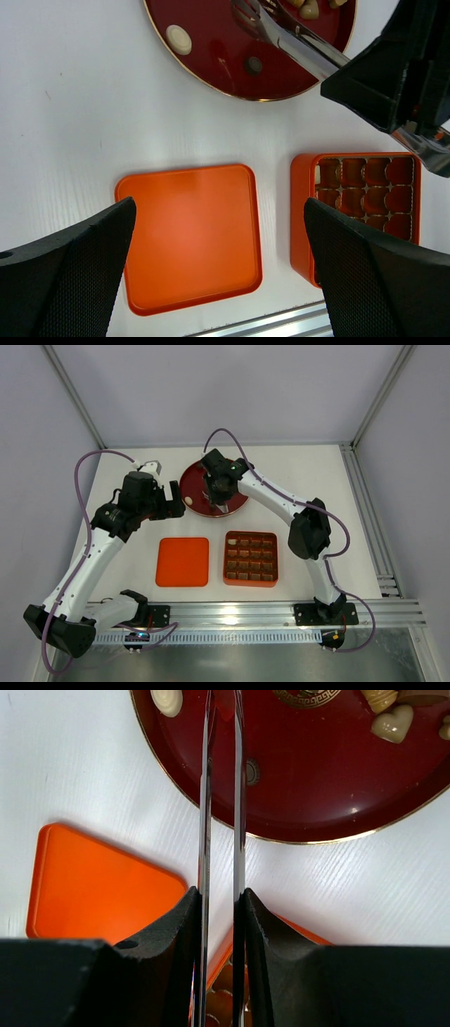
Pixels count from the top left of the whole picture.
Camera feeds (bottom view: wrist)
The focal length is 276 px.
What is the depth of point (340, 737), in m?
0.238
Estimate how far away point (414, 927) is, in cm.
28.3
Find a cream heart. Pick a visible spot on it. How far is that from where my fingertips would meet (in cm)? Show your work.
Where the fingertips would meet: at (220, 891), depth ≈ 14.9 cm
Cream heart: at (394, 723), depth ≈ 21.8 cm
Ahead = object depth - fingertip depth = 21.8 - 14.9 = 6.9 cm
Right of the fingertips ≈ 13.7 cm
Down from the fingertips ≈ -12.5 cm
Total distance = sqrt(ahead^2 + right^2 + down^2) = sqrt(6.9^2 + 13.7^2 + (-12.5)^2) = 19.8 cm
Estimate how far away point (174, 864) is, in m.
0.306
